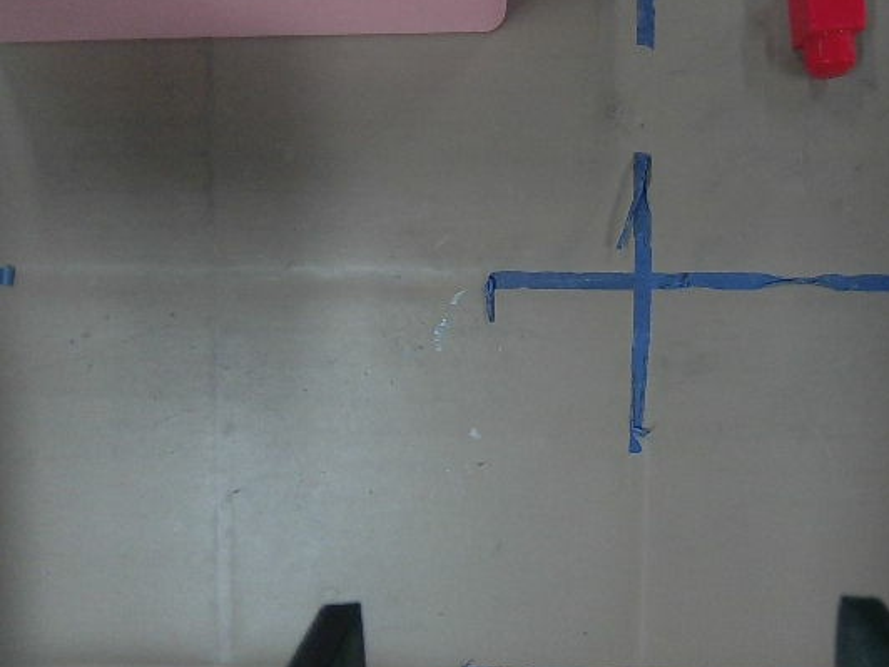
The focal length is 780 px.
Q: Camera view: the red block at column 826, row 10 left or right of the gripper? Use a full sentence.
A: Aligning the TCP with the red block at column 826, row 10 requires a shift to the right.
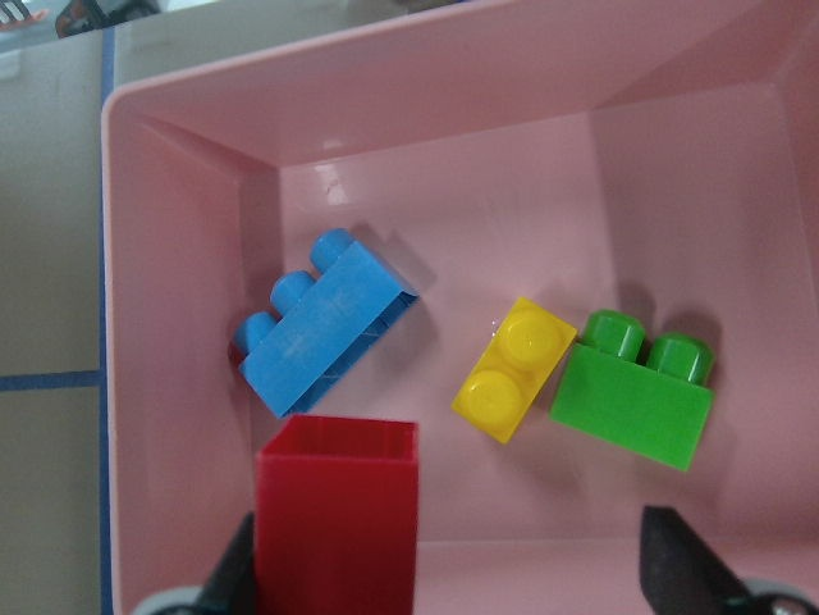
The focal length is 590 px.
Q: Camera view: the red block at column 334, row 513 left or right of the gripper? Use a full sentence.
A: Aligning the TCP with the red block at column 334, row 513 requires a shift to the left.
